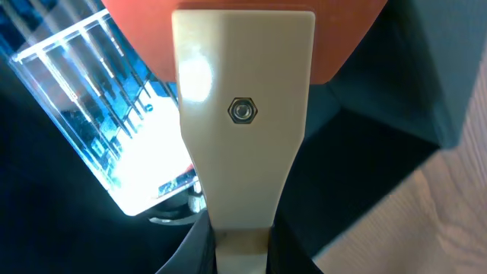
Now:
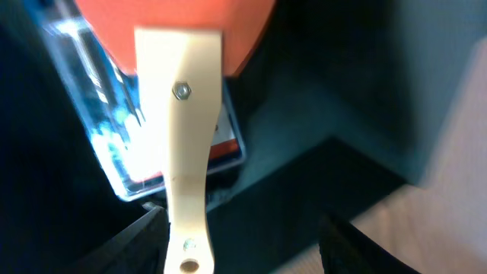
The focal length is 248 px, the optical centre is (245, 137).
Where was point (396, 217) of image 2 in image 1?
[437, 180]
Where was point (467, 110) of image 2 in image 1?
out of view
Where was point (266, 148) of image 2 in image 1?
hidden
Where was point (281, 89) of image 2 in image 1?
hidden
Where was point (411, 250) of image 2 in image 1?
[460, 212]
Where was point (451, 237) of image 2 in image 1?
out of view
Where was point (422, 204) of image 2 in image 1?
[465, 161]
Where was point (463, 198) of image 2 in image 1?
out of view
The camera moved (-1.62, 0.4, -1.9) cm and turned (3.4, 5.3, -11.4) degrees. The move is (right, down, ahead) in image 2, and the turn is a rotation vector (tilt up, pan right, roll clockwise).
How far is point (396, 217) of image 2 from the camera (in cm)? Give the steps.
Match in image 1: (437, 180)
Lens distortion: small
With the camera's turn undone = (437, 180) rotated by (-3.4, -5.3, 11.4) degrees = (393, 225)
Parallax in y = 225 - 217 = 8 px, too small to triangulate
Depth: about 30.9 cm
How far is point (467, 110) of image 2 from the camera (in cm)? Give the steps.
Match in image 1: out of view, so can't triangulate
Depth: about 27.2 cm
